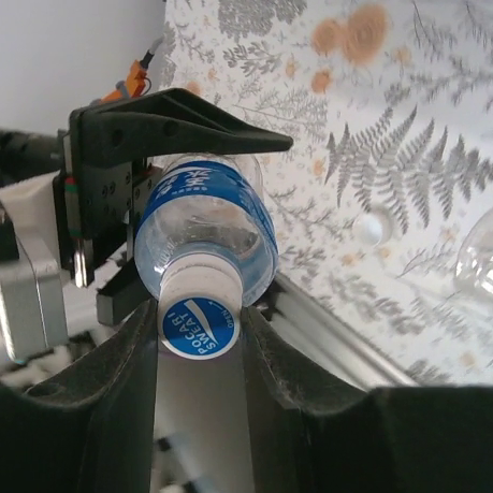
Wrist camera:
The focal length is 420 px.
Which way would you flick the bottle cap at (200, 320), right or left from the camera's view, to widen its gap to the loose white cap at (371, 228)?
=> left
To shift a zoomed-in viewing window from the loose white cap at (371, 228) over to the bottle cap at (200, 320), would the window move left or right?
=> left
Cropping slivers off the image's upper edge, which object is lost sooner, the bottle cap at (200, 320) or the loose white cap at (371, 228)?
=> the loose white cap
